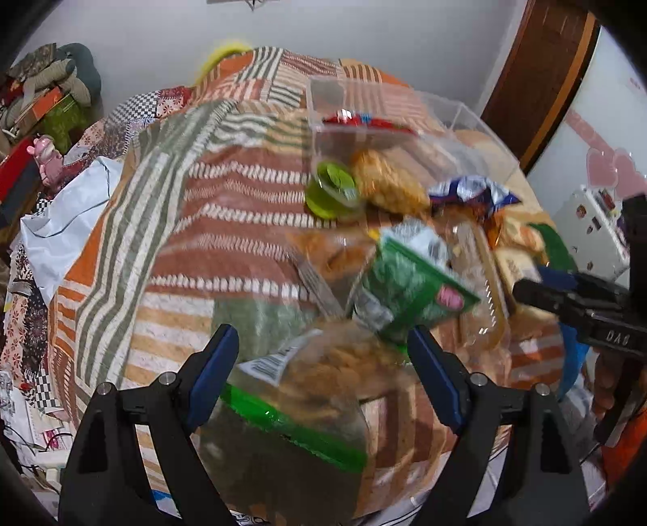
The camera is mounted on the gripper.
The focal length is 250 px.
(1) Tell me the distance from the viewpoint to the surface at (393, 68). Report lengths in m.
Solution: 1.325
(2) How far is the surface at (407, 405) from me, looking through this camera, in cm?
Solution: 12.7
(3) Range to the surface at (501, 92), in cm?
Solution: 135.9
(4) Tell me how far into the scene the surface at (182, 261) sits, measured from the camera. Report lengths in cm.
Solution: 17.8
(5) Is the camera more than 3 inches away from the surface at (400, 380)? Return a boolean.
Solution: True
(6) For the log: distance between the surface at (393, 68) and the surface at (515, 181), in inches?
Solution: 62.6
